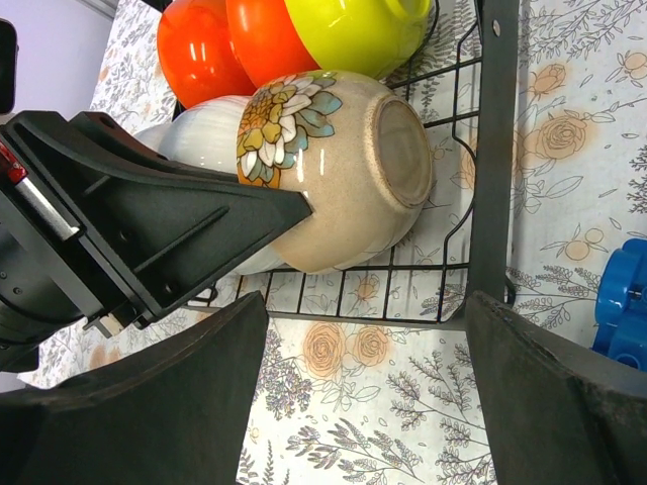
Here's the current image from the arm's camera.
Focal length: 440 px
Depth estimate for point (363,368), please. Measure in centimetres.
28.7 cm.
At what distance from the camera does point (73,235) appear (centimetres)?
19.3 cm.
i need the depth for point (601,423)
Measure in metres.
0.059 m.
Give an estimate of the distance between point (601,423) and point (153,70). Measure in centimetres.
71.2 cm.
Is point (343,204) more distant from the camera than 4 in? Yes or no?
Yes.
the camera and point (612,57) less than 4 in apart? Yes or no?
No.
